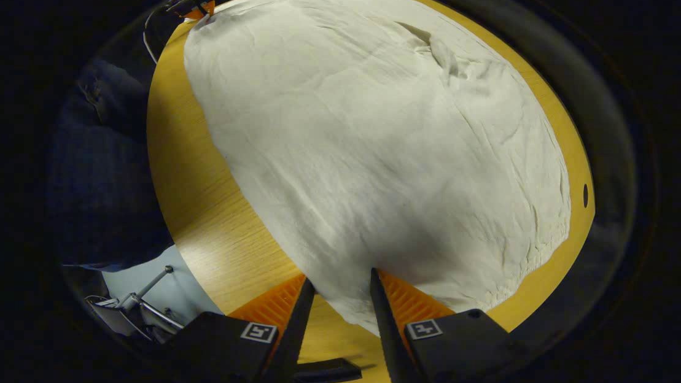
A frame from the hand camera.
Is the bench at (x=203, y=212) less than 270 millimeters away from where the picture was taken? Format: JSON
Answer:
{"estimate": true}
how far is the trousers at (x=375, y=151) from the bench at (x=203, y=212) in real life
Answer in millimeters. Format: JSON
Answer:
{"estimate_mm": 179}
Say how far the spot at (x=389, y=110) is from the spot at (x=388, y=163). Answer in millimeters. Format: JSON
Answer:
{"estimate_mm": 56}
